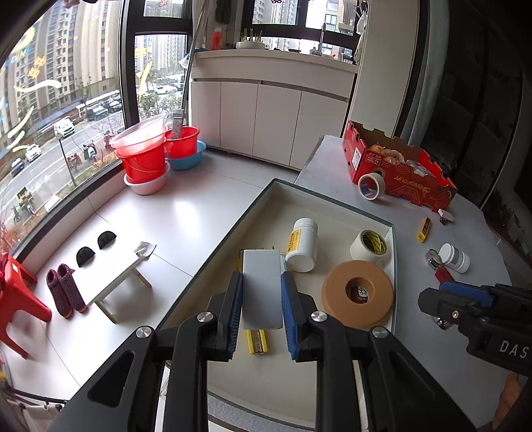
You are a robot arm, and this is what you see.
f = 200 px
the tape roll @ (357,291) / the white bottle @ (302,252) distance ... 83 millimetres.
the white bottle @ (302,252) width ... 33 millimetres.
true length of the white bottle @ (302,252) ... 66 millimetres.
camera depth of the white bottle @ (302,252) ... 212 millimetres.
